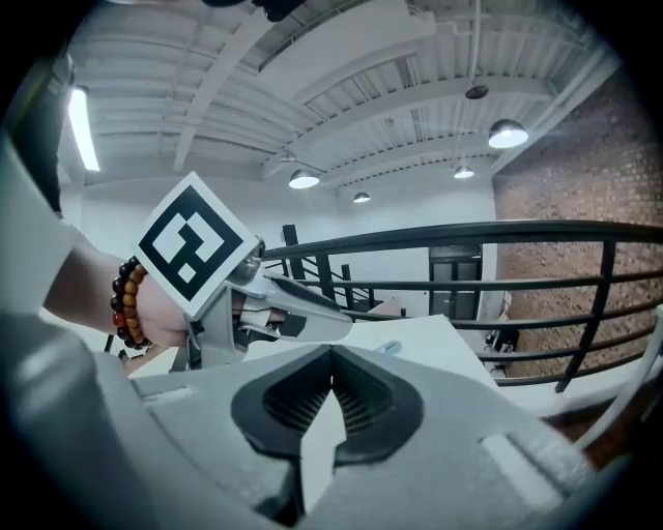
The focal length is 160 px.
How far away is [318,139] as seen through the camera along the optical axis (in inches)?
91.26

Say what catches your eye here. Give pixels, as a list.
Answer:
- knife (387, 348)

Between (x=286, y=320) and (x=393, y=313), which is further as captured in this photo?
(x=393, y=313)

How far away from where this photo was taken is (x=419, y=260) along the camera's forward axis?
551.0cm

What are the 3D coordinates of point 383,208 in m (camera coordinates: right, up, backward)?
(1.972, 2.233, -5.645)

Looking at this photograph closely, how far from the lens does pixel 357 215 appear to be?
20.312ft

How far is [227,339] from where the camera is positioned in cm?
9.4

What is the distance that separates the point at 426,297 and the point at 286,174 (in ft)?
21.556

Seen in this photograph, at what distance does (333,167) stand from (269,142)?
7.122 ft

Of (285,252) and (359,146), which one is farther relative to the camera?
(359,146)

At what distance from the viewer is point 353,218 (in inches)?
248.23

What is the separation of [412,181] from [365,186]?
5.919ft

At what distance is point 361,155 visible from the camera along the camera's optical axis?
364.5 cm

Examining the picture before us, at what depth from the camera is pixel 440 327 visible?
0.312 metres

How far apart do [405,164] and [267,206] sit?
4.634 m

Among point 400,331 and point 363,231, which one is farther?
point 363,231

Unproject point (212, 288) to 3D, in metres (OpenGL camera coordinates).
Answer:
(-0.070, -0.013, -0.079)

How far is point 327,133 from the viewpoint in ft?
7.215
